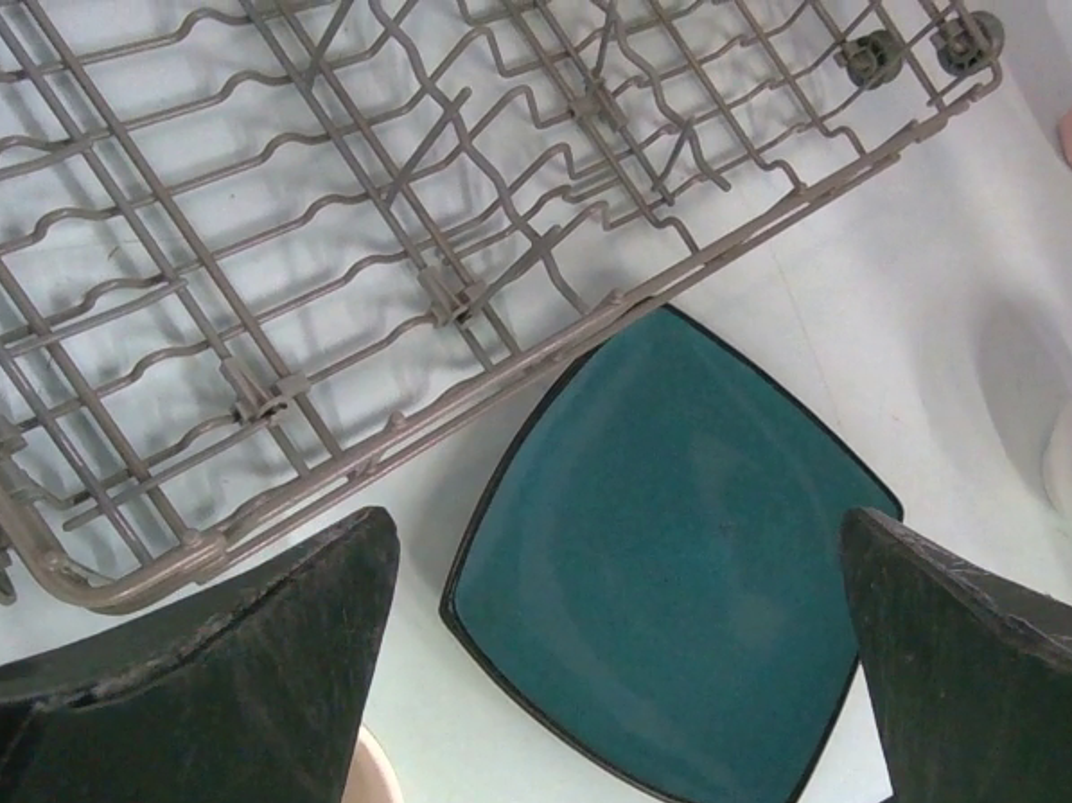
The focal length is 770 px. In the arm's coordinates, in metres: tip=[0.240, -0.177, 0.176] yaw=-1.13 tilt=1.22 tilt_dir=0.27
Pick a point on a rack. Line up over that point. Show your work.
Rack: pixel (245, 223)
Where the gripper would land: (437, 591)
Error right in the picture ≈ -0.082 m
Error up in the picture ≈ 0.137 m
Picture right, in the arm's axes = (cos(yaw), sin(yaw)) = (cos(-1.13), sin(-1.13)) = (0.427, -0.904)
Picture up, in the arm's axes = (-sin(yaw), cos(yaw)) = (0.904, 0.427)
Move = error right × picture right + error up × picture up = -0.082 × (0.427, -0.904) + 0.137 × (0.904, 0.427) = (0.089, 0.133) m
New position = tip + move = (0.240, -0.177) + (0.089, 0.133) = (0.329, -0.044) m
Length of the move = √(0.089² + 0.133²) = 0.160 m
Lined up already (within 0.02 m)? 0.160 ≥ 0.02, so no
